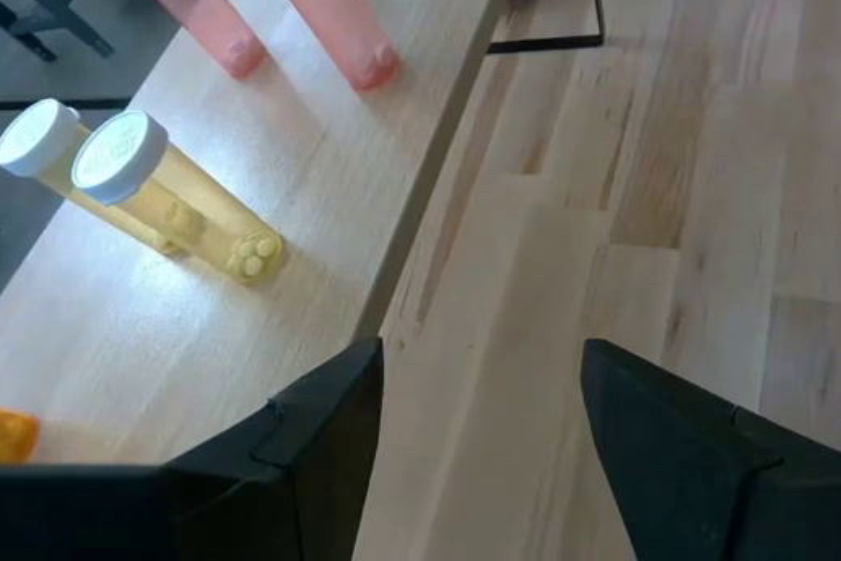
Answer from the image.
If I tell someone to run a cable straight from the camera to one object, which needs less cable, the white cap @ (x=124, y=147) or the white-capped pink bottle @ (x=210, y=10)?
the white cap

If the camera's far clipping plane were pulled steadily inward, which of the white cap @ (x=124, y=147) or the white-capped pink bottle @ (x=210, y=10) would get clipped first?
the white-capped pink bottle

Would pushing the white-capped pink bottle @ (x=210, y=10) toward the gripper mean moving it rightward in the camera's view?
yes

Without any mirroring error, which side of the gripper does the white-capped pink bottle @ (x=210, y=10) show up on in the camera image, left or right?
left

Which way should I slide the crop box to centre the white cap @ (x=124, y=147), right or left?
left

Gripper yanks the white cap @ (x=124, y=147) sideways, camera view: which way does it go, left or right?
right

